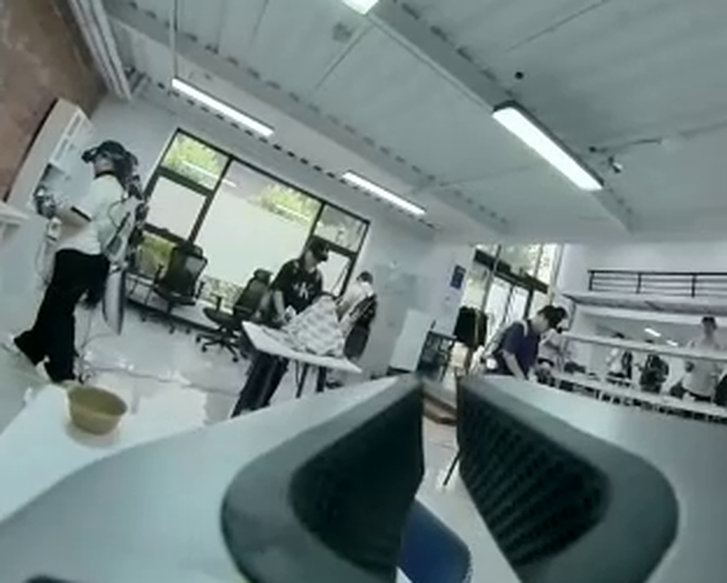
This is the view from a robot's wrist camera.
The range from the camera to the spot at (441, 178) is 4.275 meters.
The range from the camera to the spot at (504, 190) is 3.837 meters.
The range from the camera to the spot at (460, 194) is 4.516 meters.
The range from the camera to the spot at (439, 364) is 6.032 meters.
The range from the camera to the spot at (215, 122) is 4.654 meters.
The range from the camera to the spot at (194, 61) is 3.065 meters.
